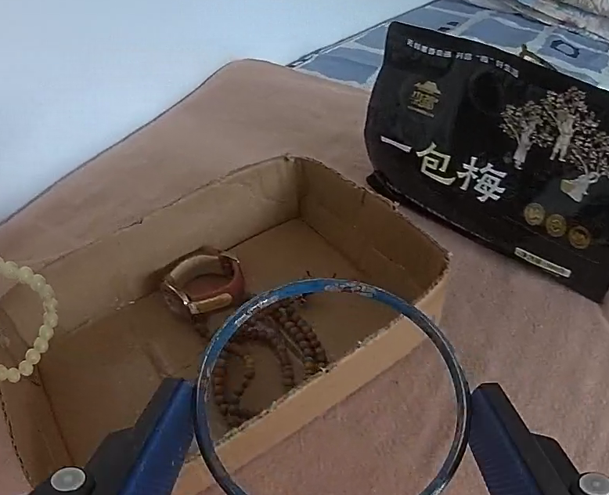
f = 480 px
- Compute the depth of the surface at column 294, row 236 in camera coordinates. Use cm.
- 38.2 centimetres.
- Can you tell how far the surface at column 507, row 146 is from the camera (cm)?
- 32.9 centimetres.
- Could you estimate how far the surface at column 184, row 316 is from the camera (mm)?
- 327 millimetres.
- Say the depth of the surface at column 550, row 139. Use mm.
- 302 millimetres.
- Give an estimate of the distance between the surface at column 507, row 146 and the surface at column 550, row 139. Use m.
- 0.036 metres.
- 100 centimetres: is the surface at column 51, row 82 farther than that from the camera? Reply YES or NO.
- NO.
